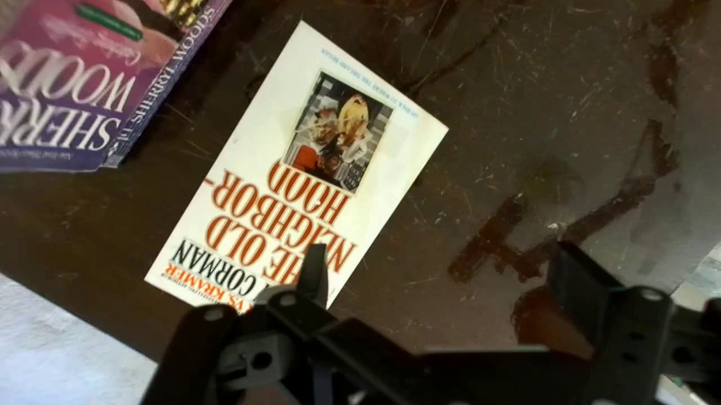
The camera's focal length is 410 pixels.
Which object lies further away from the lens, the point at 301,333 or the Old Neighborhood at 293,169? The Old Neighborhood at 293,169.
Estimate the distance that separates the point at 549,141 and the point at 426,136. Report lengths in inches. 3.5in.
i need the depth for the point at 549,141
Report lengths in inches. 11.1in.
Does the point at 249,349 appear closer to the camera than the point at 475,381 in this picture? No.
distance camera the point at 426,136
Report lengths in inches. 10.4in.
